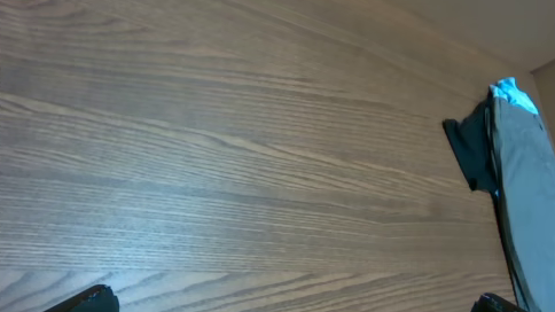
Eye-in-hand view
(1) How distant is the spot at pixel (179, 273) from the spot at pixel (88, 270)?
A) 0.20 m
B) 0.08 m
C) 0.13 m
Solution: B)
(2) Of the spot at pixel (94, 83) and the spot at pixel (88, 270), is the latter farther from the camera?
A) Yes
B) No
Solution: B)
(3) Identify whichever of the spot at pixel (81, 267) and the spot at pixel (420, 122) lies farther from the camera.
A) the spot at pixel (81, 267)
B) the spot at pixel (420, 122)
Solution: B)
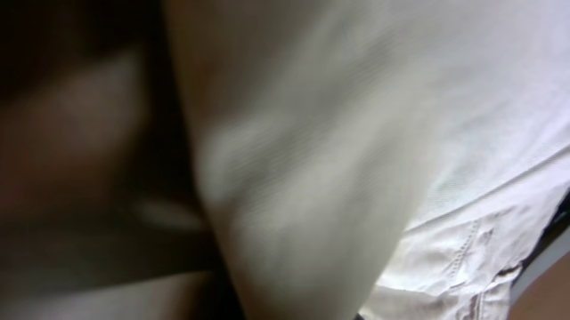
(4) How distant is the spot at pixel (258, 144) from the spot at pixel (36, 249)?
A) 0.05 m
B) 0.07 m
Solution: A)
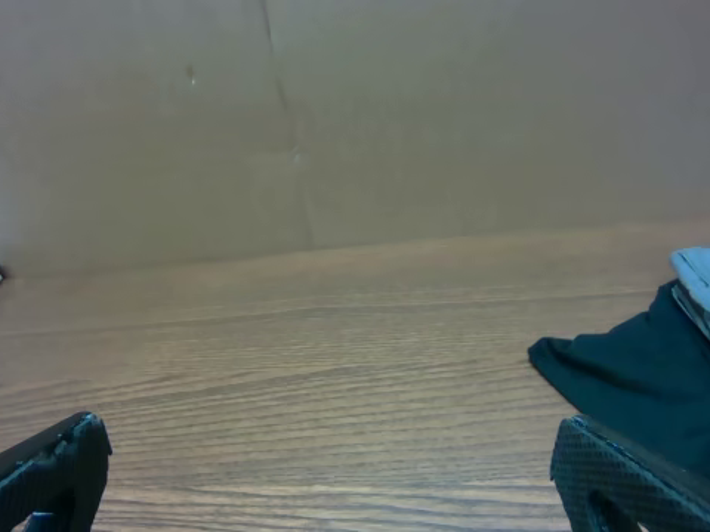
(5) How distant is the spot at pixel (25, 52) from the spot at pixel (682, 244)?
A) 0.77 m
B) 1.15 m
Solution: A)
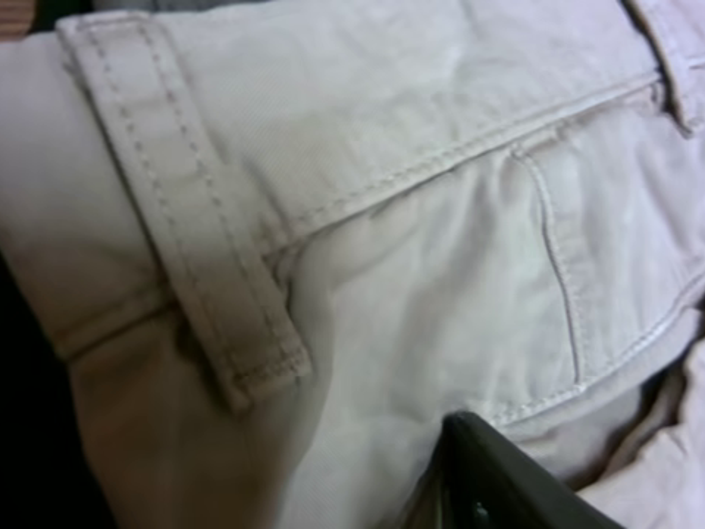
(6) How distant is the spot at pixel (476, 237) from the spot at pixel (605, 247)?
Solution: 0.04 m
